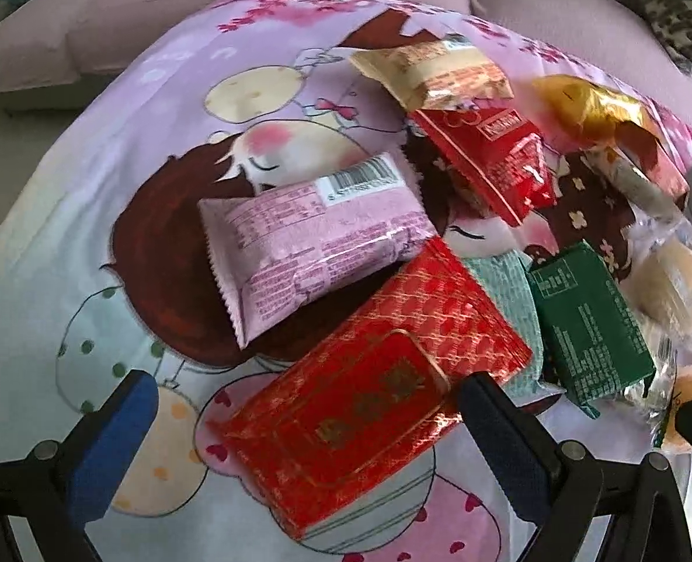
### The surface at (76, 263) and the red packet seen at (367, 384): which is further from the camera?
The surface at (76, 263).

### The surface at (417, 238): less than 3 in from camera? (yes/no)
No.

### The surface at (237, 102) — depth, in inches?
7.9 in.

